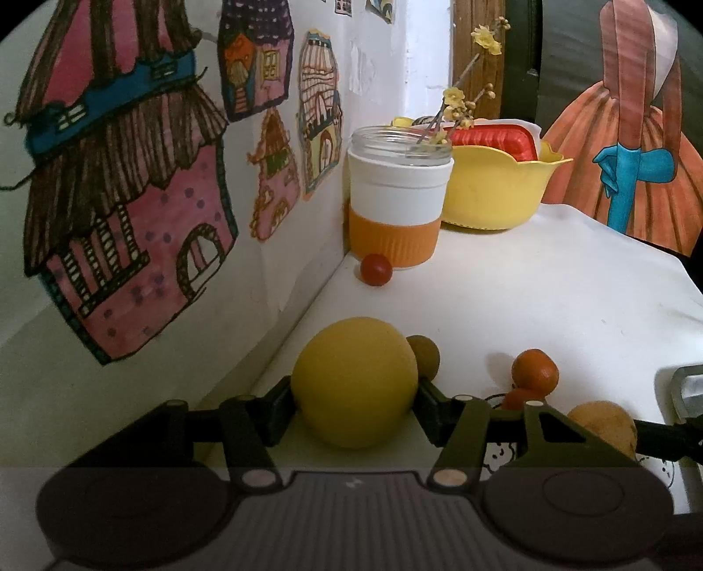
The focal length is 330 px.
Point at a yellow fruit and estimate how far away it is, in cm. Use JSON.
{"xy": [355, 375], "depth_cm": 12.0}
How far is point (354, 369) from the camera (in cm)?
12.1
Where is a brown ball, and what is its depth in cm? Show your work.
Pixel: (425, 352)
Edge pixels: (419, 335), (433, 379)
Size in the image = sqrt((433 - 419)^2 + (379 - 335)^2) = 46 px
Actual size: about 2.6 cm
Distance from the camera = focal length * actual size / size in the image = 330 * 2.6 / 46 = 18.7 cm
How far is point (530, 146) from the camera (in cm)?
26.7
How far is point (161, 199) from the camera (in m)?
0.09
